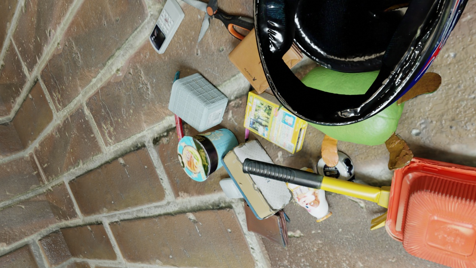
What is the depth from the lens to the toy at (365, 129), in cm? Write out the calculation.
Edge pixels: (301, 80), (441, 80)
Actual size across the view ~ 22.7 cm
Apparent size = 441 - 301 = 140 px
Focal length ~ 380 px
Distance = focal length * actual size / apparent size = 380 * 22.7 / 140 = 61.6 cm
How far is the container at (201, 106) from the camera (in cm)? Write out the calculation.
Edge pixels: (173, 82), (222, 120)
Actual size across the view ~ 14.8 cm
Apparent size = sqrt((222 - 173)**2 + (120 - 82)**2) = 62 px
Distance = focal length * actual size / apparent size = 380 * 14.8 / 62 = 90.7 cm
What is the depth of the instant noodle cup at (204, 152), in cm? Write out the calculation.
Edge pixels: (177, 144), (238, 144)
Actual size across the view ~ 14.5 cm
Apparent size = 238 - 177 = 61 px
Distance = focal length * actual size / apparent size = 380 * 14.5 / 61 = 90.3 cm
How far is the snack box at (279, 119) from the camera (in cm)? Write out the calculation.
Edge pixels: (246, 105), (304, 136)
Actual size across the view ~ 13.8 cm
Apparent size = sqrt((304 - 246)**2 + (136 - 105)**2) = 66 px
Distance = focal length * actual size / apparent size = 380 * 13.8 / 66 = 79.5 cm
